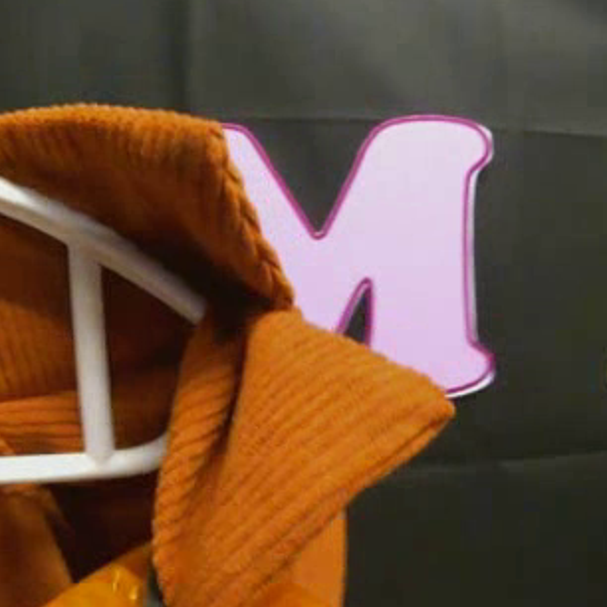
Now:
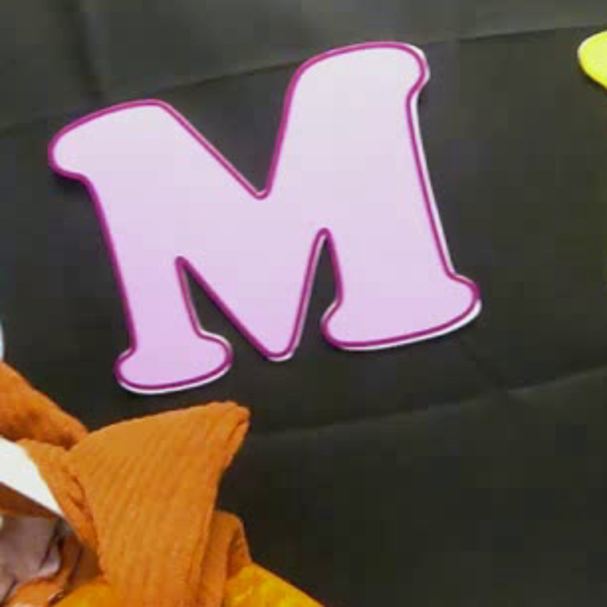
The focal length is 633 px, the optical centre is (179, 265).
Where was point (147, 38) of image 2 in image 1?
[243, 68]
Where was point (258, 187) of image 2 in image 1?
[317, 227]
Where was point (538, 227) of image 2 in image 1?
[555, 314]
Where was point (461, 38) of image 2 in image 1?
[524, 129]
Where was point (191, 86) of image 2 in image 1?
[274, 121]
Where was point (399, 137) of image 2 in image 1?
[454, 208]
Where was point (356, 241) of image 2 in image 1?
[393, 294]
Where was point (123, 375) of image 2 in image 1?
hidden
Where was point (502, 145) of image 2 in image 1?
[541, 231]
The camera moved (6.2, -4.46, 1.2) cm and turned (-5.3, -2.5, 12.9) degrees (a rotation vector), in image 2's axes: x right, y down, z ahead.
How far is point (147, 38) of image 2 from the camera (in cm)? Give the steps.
In image 1: (243, 68)
Lens distortion: too large to triangulate
Depth by eye: about 55.2 cm
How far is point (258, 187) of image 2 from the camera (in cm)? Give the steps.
In image 1: (317, 227)
Lens distortion: too large to triangulate
Depth by eye: about 54.2 cm
